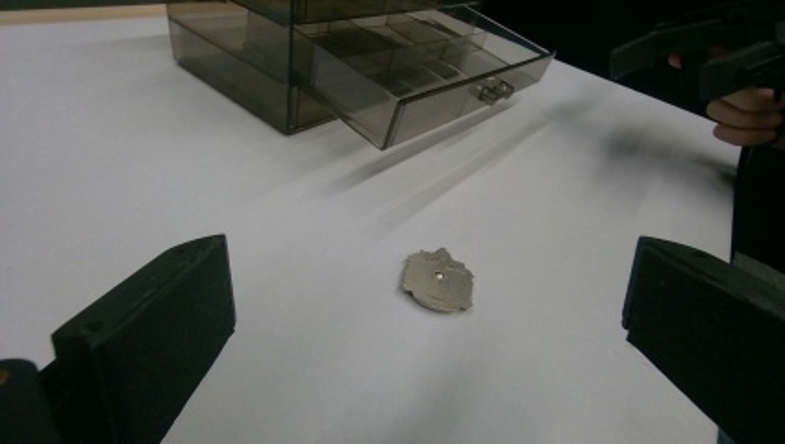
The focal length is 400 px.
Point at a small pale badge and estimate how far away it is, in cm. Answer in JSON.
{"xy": [437, 276], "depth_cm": 19.7}
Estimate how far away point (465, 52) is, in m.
0.39
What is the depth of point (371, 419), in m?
0.14
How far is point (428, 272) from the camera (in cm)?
19.7
